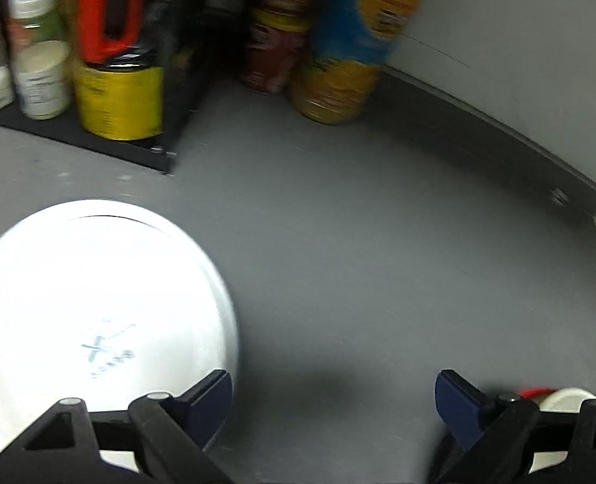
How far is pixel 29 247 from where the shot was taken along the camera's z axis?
24.4 cm

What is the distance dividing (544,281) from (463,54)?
0.28m

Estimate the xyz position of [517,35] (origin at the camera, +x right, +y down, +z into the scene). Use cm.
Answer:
(22.4, -22.8, 33.8)

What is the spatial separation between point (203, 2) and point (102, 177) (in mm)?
185

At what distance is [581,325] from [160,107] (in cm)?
49.7

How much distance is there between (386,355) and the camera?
308mm

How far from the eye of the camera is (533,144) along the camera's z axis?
17.51 inches

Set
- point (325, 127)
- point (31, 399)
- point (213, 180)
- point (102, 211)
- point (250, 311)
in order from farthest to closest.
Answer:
1. point (325, 127)
2. point (213, 180)
3. point (250, 311)
4. point (102, 211)
5. point (31, 399)

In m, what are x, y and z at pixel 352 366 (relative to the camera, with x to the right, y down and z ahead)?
(0.041, 0.096, 0.296)

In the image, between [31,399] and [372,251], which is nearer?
[31,399]

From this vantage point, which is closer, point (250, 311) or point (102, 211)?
point (102, 211)

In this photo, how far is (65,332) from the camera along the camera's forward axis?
24.3 centimetres

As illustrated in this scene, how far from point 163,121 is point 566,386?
1.525 ft

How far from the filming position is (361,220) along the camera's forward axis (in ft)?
1.20

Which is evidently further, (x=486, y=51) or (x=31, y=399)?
(x=486, y=51)

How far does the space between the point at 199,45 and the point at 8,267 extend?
25.0cm

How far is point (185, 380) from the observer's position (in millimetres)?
244

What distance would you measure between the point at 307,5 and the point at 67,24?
0.711ft

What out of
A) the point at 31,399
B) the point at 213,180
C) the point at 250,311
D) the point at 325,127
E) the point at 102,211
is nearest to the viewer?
the point at 31,399

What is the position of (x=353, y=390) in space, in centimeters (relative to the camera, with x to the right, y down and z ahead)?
(4.1, 11.2, 28.6)

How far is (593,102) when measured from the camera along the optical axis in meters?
0.36

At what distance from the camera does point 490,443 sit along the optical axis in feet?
0.23

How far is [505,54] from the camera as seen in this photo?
1.193ft
